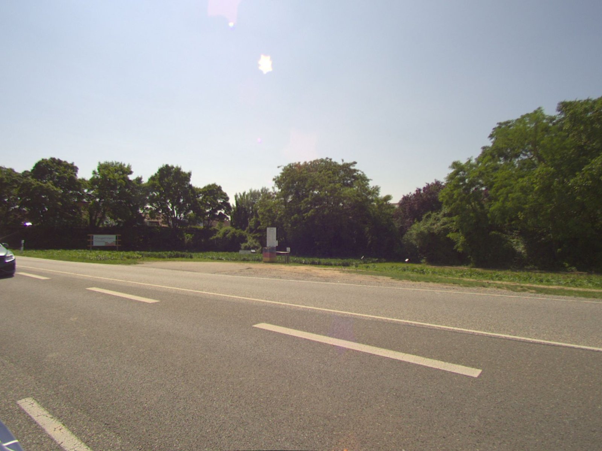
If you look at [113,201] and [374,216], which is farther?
[113,201]

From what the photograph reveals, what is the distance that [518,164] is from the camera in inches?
1508

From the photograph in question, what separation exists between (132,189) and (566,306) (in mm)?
60516

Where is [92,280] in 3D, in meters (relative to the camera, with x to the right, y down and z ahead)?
(-6.50, 1.67, 11.32)

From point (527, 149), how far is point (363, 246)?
76.5 ft

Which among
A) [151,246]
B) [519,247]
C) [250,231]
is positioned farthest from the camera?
[250,231]

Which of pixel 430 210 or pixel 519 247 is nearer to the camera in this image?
pixel 519 247

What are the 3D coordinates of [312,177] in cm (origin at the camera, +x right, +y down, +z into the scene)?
(156, -641, 5157)

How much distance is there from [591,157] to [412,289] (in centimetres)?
2978

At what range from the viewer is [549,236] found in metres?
38.1

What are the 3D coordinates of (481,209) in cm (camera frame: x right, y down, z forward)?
(1890, -163, 4068)

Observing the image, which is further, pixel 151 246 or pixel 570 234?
pixel 151 246

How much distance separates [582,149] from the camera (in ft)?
107

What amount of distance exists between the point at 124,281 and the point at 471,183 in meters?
35.9

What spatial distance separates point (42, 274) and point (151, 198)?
5986 centimetres

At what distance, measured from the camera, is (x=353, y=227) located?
51.7 m

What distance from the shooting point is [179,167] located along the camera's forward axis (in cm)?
6528

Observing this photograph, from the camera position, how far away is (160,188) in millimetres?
63254

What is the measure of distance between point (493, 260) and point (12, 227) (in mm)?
57343

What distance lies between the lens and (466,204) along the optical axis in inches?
1611

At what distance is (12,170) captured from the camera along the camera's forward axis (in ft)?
162

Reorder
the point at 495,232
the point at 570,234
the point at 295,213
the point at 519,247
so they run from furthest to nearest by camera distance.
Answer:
the point at 295,213 > the point at 495,232 > the point at 519,247 > the point at 570,234

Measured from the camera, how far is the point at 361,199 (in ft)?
165
